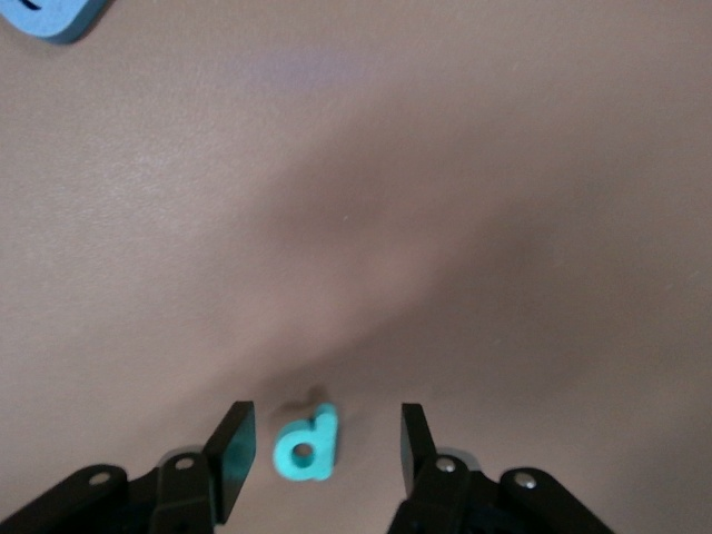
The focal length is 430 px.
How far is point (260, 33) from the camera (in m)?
0.153
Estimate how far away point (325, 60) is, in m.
0.157
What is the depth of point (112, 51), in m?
0.150
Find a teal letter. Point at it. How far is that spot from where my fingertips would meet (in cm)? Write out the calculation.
Where the fingertips would meet: pixel (330, 425), depth ≈ 16.4 cm
Teal letter: pixel (313, 464), depth ≈ 17.9 cm
Forward = object depth - fingertip depth = 17.9 - 16.4 = 1.5 cm
Right of the fingertips ≈ -0.8 cm
Down from the fingertips ≈ 2.2 cm
Total distance = √(forward² + right² + down²) = √(1.5² + (-0.8)² + 2.2²) = 2.8 cm
